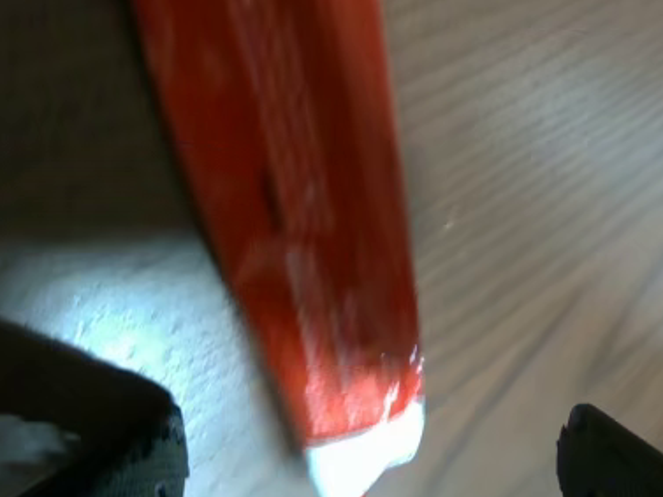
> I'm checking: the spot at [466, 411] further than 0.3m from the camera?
No
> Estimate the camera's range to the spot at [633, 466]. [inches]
2.8in from the camera.
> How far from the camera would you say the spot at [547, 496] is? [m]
It's roughly 0.224m from the lens.
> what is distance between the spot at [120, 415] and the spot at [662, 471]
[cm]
Approximately 7.7cm.
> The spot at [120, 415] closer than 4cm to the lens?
No
